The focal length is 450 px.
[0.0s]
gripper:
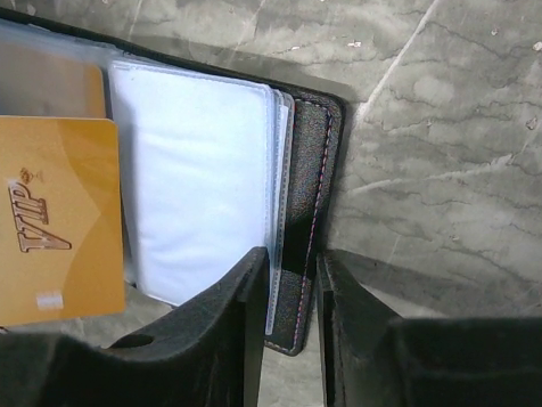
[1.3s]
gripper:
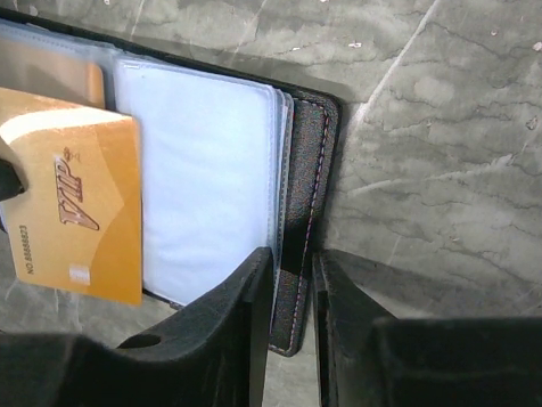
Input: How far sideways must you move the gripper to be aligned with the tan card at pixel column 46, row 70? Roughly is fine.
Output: left by 3 inches
